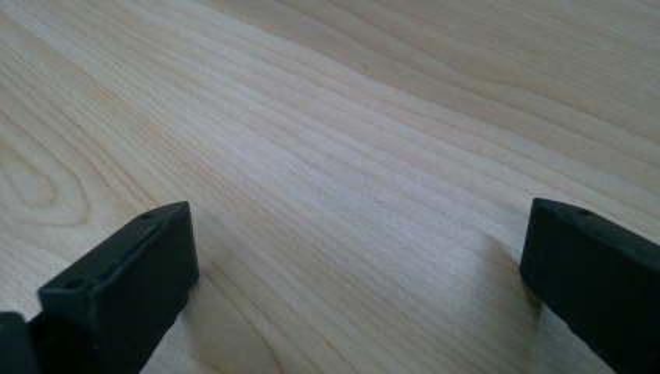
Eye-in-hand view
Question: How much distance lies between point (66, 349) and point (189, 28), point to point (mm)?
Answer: The vector from point (66, 349) to point (189, 28) has a length of 132 mm.

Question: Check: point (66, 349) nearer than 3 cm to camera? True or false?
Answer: False

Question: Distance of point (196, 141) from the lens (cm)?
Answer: Point (196, 141) is at a depth of 11.9 cm.

